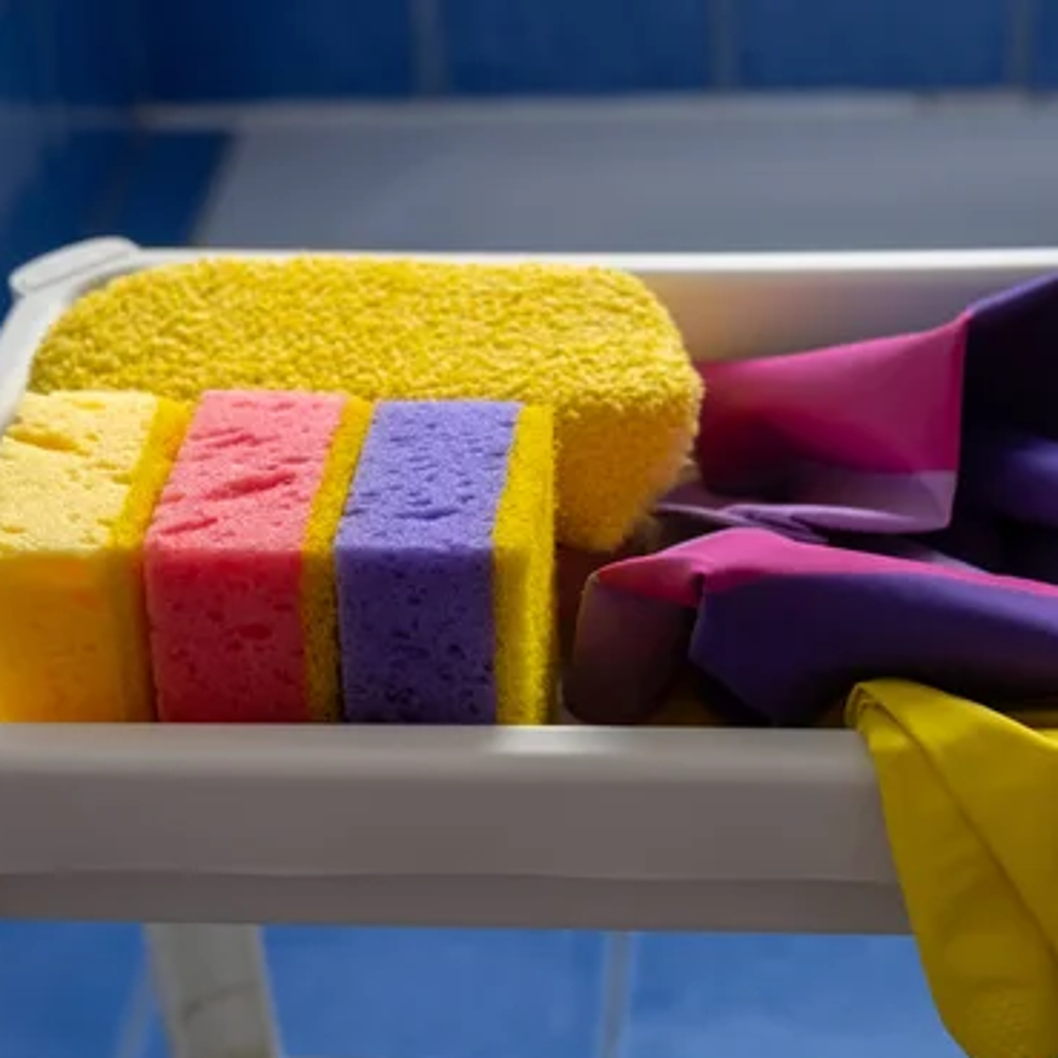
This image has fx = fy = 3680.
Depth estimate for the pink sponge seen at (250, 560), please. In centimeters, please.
about 73.5 cm
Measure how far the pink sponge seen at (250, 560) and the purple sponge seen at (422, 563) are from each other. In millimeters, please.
about 35 mm
